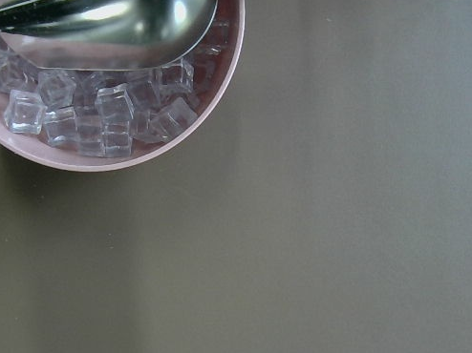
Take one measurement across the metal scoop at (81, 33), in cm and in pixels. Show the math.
Physical size ≈ 13.8 cm
Edges: (1, 33), (203, 33)
Apparent size = 203 - 1 = 202 px
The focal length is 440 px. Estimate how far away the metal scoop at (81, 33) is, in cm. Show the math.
Depth = focal length * physical size / apparent size = 440 * 13.8 / 202 = 30.1 cm
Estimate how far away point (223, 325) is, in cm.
38.7
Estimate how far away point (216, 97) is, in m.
0.285
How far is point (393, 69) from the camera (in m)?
0.379
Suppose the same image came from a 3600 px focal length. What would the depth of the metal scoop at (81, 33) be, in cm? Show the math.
Depth = focal length * physical size / apparent size = 3600 * 13.8 / 202 = 245.9 cm
